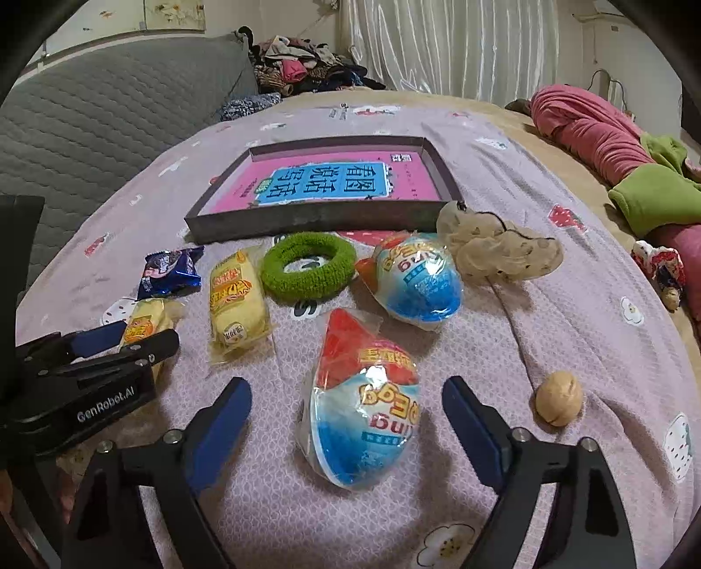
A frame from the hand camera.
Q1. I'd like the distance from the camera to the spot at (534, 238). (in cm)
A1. Approx. 14.2cm

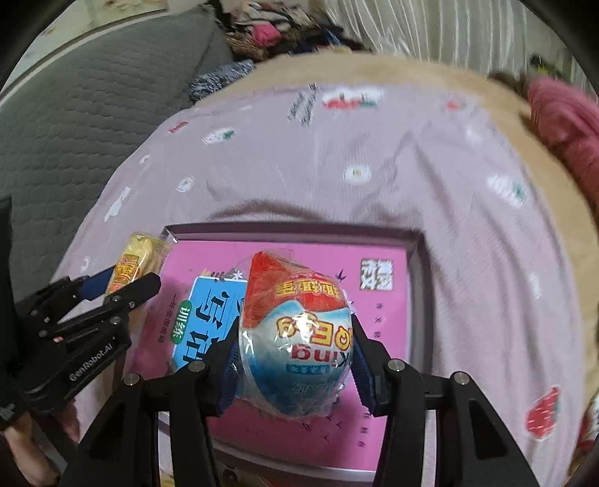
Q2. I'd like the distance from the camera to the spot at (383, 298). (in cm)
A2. Approx. 19.5cm

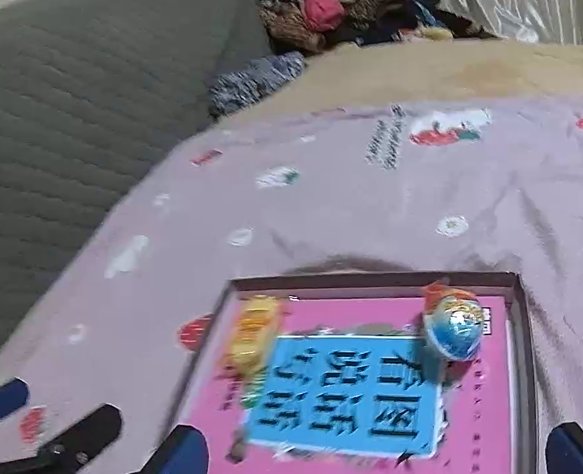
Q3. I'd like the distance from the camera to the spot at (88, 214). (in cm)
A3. Approx. 82.9cm

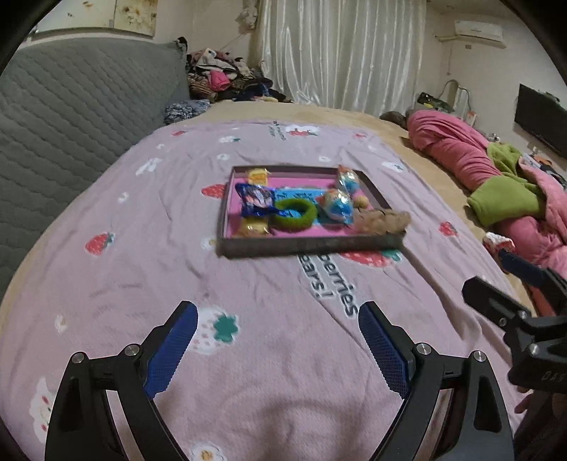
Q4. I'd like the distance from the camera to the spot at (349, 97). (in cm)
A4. Approx. 219.8cm

